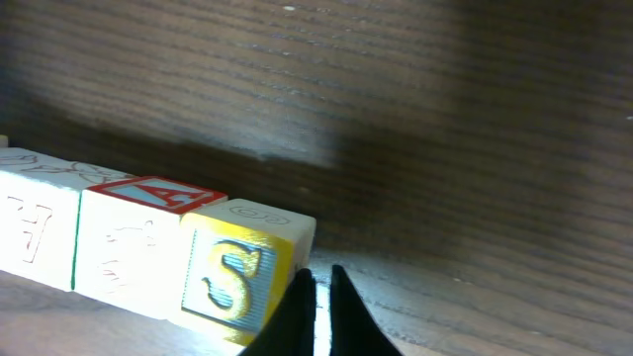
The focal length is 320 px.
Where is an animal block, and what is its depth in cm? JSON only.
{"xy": [45, 181], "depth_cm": 8.8}
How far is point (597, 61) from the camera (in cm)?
9.1
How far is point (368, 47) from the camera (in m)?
0.10
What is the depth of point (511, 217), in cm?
10.1
